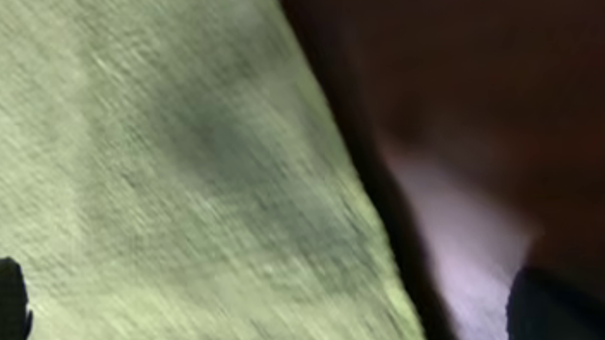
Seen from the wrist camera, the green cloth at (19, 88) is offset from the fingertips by 0.06 m to the left.
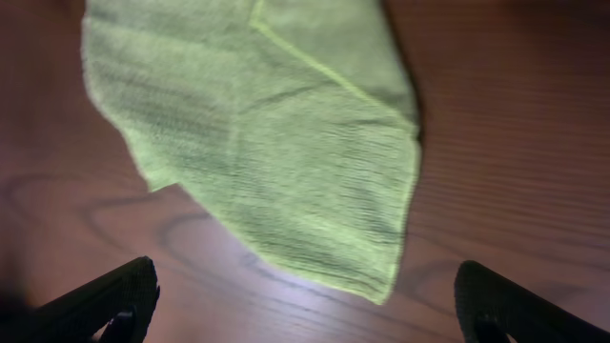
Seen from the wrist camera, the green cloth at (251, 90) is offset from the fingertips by 0.04 m to the left.
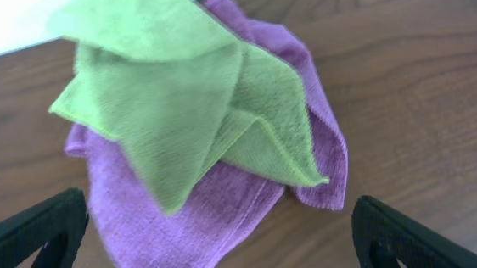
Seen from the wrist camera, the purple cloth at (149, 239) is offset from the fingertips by 0.04 m to the left.
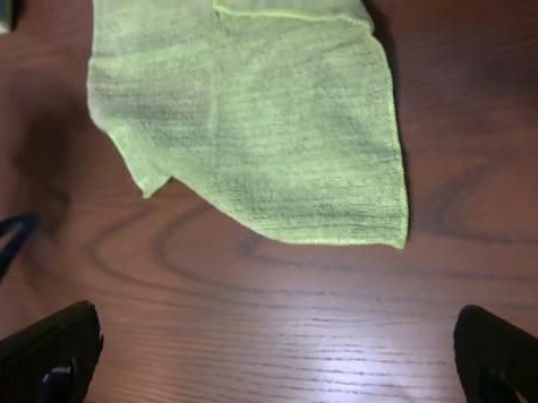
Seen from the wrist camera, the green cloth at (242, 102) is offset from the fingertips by 0.03 m to the left.
